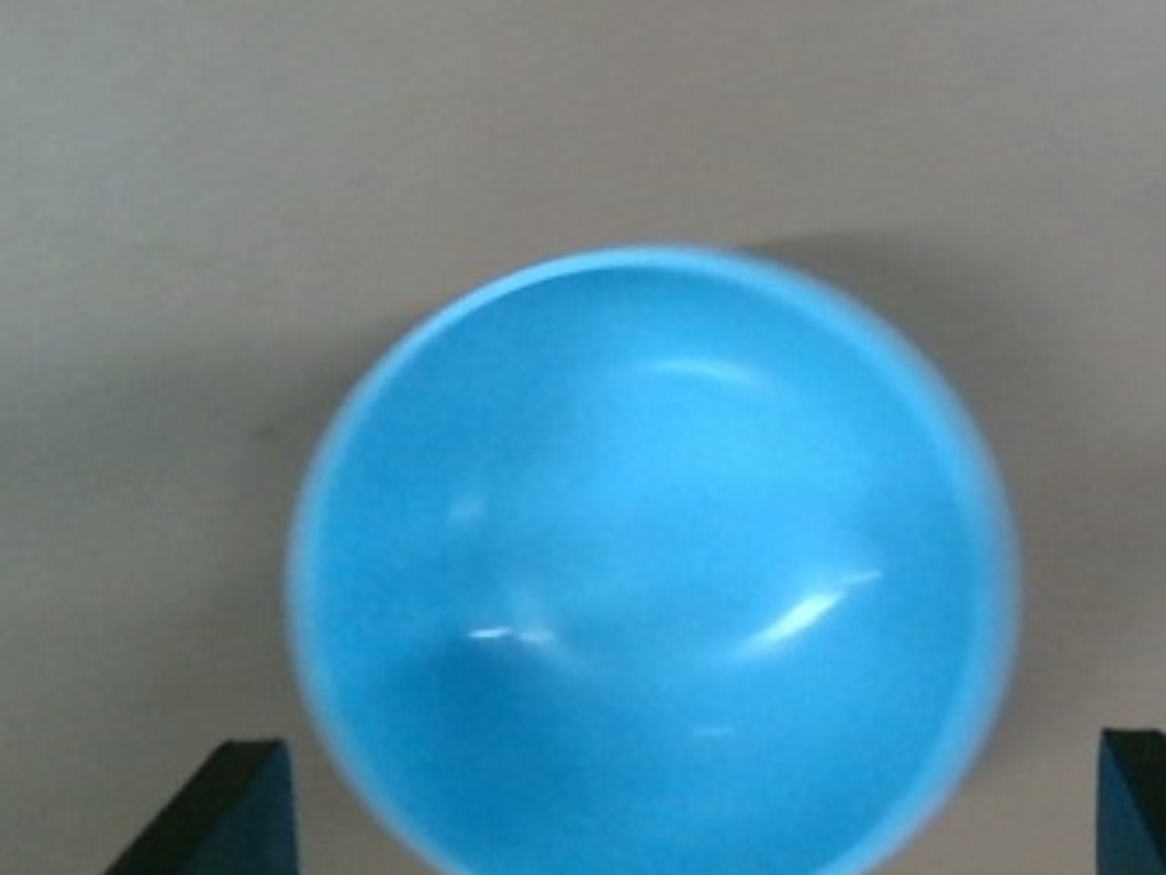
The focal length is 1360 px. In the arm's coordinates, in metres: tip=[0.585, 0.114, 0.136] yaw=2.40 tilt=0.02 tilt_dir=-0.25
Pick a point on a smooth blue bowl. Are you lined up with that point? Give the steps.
Smooth blue bowl: at (656, 568)
Where the gripper would land: (752, 472)
Error right in the picture ≈ -0.022 m
Error up in the picture ≈ -0.022 m
Picture right, in the arm's axes = (cos(yaw), sin(yaw)) = (cos(2.40), sin(2.40)) = (-0.737, 0.675)
Picture up, in the arm's axes = (-sin(yaw), cos(yaw)) = (-0.675, -0.737)
Move = error right * picture right + error up * picture up = -0.022 * (-0.737, 0.675) + (-0.022) * (-0.675, -0.737) = (0.031, 0.001) m
Goal = tip + move = (0.585, 0.114) + (0.031, 0.001) = (0.616, 0.115) m
Length of the move = sqrt(0.031^2 + 0.001^2) = 0.031 m
Lined up (within 0.02 m)? 0.031 >= 0.02, so no
